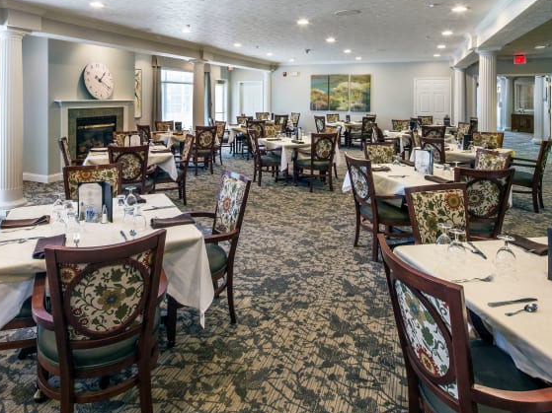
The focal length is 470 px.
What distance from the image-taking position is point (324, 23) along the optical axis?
8361 mm

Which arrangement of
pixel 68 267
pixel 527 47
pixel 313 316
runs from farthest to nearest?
pixel 527 47 > pixel 313 316 > pixel 68 267

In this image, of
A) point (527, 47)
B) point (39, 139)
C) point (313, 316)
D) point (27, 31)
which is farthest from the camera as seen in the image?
point (527, 47)

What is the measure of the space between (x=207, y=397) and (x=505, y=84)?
2677 cm

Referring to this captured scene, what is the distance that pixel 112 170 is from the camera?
3.79 m

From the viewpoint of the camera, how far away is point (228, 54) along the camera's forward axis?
13.0m

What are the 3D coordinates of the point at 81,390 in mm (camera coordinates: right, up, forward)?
(-979, -929, 2320)

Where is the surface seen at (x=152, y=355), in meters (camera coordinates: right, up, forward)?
(-0.58, -0.70, 2.19)

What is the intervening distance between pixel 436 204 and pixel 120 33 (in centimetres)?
744

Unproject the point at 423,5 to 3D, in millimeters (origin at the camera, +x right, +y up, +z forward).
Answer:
(2075, 2858, 6895)

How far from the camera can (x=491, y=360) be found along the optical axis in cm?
182

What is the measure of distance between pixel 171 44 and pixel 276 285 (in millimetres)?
7894

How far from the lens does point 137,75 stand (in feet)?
39.2

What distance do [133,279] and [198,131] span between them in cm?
761

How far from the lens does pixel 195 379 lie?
249 cm

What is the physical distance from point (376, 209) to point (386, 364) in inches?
73.8

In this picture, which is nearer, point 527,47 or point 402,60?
point 527,47

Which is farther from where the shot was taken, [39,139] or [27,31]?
[39,139]

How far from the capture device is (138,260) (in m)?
1.77

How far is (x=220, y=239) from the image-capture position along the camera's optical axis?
9.36ft

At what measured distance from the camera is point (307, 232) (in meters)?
5.54

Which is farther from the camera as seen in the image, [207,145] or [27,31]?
[207,145]

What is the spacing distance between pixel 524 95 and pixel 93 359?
27.8 m
